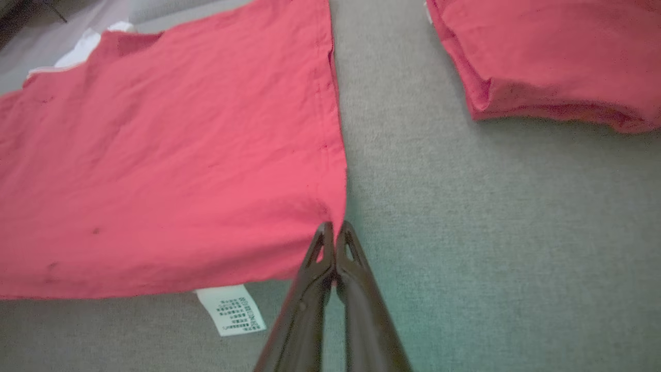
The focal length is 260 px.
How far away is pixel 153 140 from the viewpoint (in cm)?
19.4

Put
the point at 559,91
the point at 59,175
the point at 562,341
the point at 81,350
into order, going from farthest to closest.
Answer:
the point at 59,175, the point at 81,350, the point at 559,91, the point at 562,341

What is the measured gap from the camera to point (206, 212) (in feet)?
0.50

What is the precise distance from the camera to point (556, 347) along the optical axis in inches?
4.46

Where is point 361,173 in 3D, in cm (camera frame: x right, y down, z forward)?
(2.1, -0.8, 16.8)

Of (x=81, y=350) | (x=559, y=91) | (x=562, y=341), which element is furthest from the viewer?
(x=81, y=350)

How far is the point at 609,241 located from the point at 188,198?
23.9cm

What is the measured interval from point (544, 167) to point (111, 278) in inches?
10.15

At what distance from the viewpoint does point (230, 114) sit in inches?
7.56

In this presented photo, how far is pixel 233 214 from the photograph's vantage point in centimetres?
14.7

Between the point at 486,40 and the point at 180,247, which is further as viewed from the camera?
the point at 486,40

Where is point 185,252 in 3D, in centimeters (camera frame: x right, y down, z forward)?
(-7.8, 3.6, 13.6)

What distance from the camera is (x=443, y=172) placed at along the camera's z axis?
16.0 cm

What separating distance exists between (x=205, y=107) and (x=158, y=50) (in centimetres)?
12.0

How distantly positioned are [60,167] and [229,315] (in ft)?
0.64

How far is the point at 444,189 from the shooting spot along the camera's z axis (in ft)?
0.51

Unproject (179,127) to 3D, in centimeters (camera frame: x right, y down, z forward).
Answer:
(-11.6, -4.4, 19.5)

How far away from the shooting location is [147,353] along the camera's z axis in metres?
0.15

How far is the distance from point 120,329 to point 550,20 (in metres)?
0.33

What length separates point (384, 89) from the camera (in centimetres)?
19.6

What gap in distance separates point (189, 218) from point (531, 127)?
0.729 feet

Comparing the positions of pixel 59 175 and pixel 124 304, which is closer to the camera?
pixel 124 304

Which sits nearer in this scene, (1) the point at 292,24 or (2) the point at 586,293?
(2) the point at 586,293
